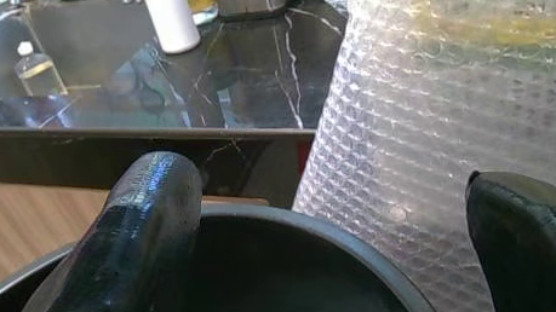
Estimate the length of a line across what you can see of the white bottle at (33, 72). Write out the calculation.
Physical size: about 5.5 cm
Opposite edges: (20, 79), (53, 63)
Size in the image = sqrt((53 - 20)^2 + (79 - 63)^2) = 37 px
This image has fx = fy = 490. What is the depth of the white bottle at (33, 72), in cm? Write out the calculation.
Depth = focal length * physical size / size in the image = 490 * 5.5 / 37 = 72.8 cm
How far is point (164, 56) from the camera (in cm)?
69.3
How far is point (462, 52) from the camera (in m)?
0.189
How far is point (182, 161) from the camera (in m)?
0.096
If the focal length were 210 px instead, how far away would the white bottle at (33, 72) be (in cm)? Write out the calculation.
Depth = focal length * physical size / size in the image = 210 * 5.5 / 37 = 31.2 cm
